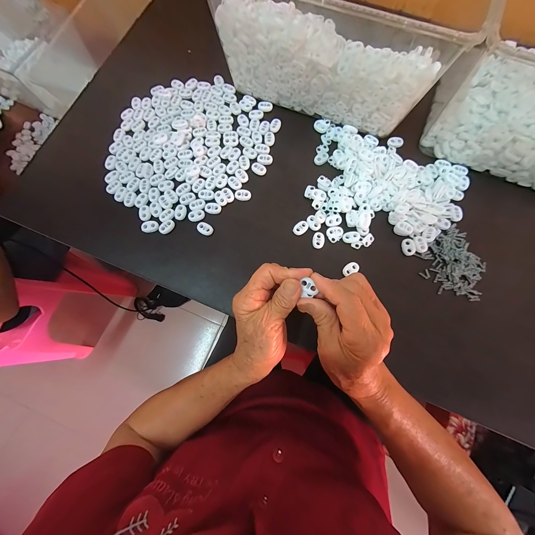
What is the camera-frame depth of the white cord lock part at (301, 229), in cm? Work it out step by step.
Opposite edges: (294, 233), (307, 223)
Actual size across the line of sight ≈ 2.3 cm
Apparent size = √((307 - 294)² + (233 - 223)²) = 16 px
Focal length ≈ 230 px
Distance = focal length · actual size / apparent size = 230 · 2.3 / 16 = 33.1 cm
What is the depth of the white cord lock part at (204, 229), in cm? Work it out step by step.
Opposite edges: (197, 225), (212, 233)
Actual size across the line of sight ≈ 2.4 cm
Apparent size = √((212 - 197)² + (233 - 225)²) = 17 px
Distance = focal length · actual size / apparent size = 230 · 2.4 / 17 = 32.5 cm
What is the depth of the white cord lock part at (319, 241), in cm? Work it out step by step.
Opposite edges: (318, 232), (318, 249)
Actual size across the line of sight ≈ 2.3 cm
Apparent size = 249 - 232 = 17 px
Distance = focal length · actual size / apparent size = 230 · 2.3 / 17 = 31.1 cm
